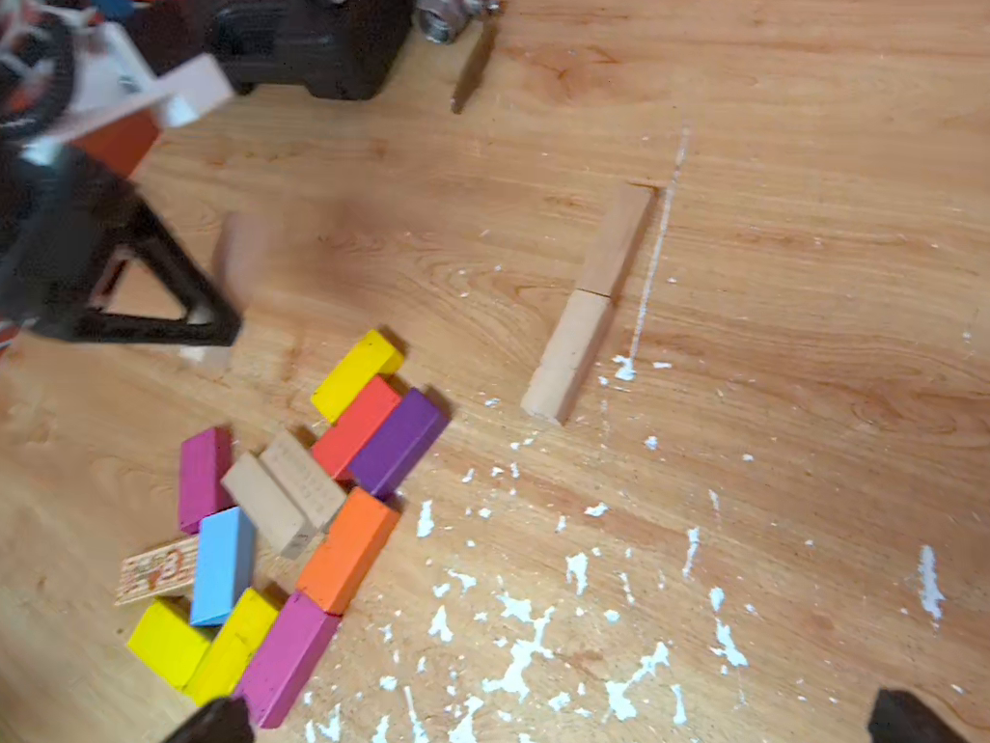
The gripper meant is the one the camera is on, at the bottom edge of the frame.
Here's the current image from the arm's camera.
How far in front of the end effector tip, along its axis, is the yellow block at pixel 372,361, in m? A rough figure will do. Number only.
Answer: 0.31
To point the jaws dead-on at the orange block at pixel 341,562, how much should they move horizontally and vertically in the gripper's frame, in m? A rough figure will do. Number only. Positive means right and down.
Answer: (-0.13, 0.17)
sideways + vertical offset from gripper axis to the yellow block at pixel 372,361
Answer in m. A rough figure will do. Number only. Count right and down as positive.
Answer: (-0.13, 0.10)
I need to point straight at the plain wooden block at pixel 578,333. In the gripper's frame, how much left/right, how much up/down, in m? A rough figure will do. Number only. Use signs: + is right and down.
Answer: (0.01, 0.07)
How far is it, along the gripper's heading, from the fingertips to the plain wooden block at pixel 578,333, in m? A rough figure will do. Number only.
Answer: 0.29
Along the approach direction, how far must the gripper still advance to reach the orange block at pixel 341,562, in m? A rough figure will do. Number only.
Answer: 0.22
